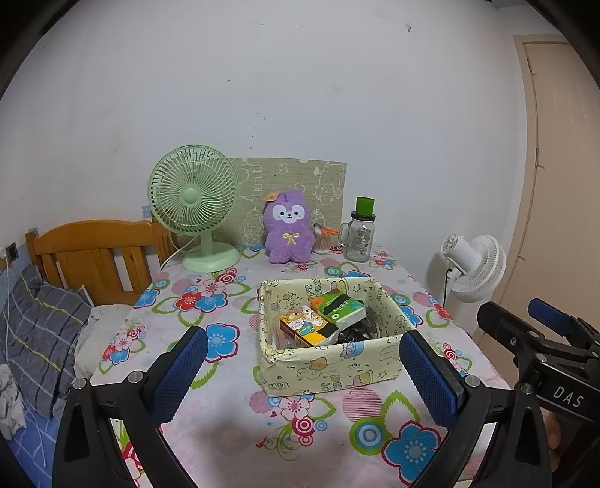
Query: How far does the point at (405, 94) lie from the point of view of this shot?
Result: 586 mm.
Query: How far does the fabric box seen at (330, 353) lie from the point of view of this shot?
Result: 234 mm.
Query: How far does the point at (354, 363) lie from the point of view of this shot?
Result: 252 mm.
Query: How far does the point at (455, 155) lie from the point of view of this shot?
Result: 702 mm.
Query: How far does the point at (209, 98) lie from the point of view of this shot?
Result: 524 mm.
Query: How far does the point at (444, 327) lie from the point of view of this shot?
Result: 403 mm.
